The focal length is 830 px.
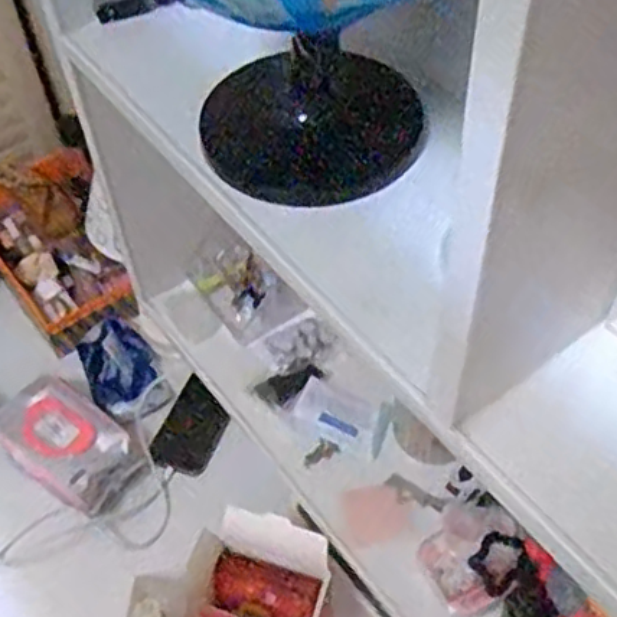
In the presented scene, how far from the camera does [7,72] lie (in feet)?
5.08

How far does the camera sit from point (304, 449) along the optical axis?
2.612ft

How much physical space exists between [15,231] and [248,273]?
0.75 m

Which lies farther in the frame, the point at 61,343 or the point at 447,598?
the point at 61,343

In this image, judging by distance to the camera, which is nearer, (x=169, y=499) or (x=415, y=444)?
(x=415, y=444)

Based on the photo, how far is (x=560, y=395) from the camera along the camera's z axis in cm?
44.3

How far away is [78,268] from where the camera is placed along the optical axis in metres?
1.44

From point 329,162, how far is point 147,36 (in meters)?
0.25

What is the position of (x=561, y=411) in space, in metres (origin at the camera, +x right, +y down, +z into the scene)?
(0.136, 0.056, 0.445)

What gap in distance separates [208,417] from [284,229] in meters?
0.75

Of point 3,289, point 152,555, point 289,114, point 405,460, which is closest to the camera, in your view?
point 289,114

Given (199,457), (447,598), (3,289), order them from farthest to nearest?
1. (3,289)
2. (199,457)
3. (447,598)

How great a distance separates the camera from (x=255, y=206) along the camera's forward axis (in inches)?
20.88

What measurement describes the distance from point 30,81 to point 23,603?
97.6 cm

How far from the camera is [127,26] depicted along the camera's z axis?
0.69m

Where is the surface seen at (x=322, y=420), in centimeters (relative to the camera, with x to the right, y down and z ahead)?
(1.3, 10.9, 80.9)

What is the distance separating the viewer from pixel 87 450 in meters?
1.10

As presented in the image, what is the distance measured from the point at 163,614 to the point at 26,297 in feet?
2.24

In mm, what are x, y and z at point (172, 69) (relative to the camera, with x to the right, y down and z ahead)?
(-119, -208, 727)

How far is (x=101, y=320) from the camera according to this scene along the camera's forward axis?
1.32 meters

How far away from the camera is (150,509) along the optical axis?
1.15m

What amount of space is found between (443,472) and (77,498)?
53.8 cm

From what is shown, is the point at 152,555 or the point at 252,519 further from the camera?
the point at 152,555
